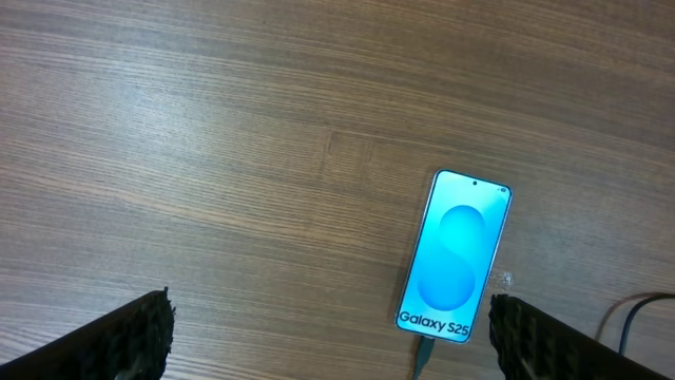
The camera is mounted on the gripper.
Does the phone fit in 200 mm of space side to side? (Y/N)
Y
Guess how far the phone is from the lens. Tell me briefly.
About 297 mm.
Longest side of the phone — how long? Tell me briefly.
145 mm end to end.
